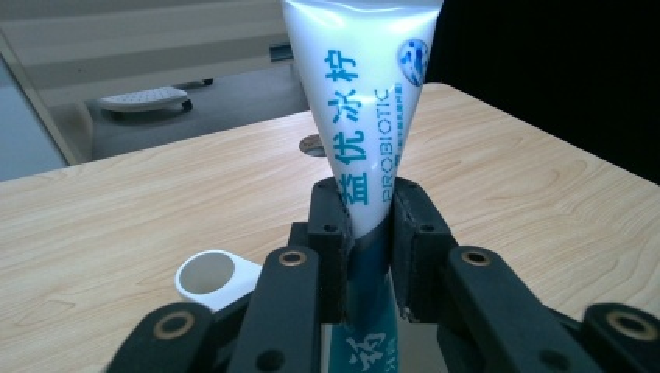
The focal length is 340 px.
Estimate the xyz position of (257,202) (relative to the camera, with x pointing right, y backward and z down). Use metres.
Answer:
(-0.065, -0.302, 0.014)

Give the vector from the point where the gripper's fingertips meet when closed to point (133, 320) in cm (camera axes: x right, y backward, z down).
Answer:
(-13.5, -10.0, 7.8)

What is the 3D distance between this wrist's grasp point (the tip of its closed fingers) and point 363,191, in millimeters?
26

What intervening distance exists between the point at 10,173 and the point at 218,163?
4.230 feet

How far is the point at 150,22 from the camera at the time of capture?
3.664 ft

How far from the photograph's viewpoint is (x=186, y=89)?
200.9 centimetres

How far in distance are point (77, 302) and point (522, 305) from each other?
0.27 m

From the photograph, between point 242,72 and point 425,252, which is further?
point 242,72

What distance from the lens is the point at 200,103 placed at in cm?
186.8

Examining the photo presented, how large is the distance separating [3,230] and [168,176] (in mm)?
132

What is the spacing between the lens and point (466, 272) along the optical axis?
67mm

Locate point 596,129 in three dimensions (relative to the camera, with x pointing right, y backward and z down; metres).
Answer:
(0.796, -1.000, -0.171)

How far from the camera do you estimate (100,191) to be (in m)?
0.32

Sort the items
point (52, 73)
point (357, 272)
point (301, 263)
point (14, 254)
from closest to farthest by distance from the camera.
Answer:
point (301, 263)
point (357, 272)
point (14, 254)
point (52, 73)

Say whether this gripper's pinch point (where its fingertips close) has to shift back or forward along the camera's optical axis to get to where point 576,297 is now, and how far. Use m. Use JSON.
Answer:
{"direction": "forward", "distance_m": 0.110}

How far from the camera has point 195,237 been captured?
0.886ft

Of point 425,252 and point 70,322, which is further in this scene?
point 70,322

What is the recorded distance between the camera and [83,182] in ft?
1.07

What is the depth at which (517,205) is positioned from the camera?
0.29m

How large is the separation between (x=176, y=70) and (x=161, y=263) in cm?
118.3

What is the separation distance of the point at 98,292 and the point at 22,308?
45mm

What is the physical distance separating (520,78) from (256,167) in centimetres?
114.0

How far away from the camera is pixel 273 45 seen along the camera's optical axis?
132.8cm

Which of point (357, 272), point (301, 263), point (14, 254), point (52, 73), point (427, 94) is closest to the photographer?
point (301, 263)

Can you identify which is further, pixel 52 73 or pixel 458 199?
pixel 52 73

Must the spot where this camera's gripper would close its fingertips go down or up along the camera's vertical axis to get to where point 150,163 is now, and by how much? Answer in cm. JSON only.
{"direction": "up", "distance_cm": 3.1}

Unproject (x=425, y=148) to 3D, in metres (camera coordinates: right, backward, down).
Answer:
(0.104, -0.369, -0.042)
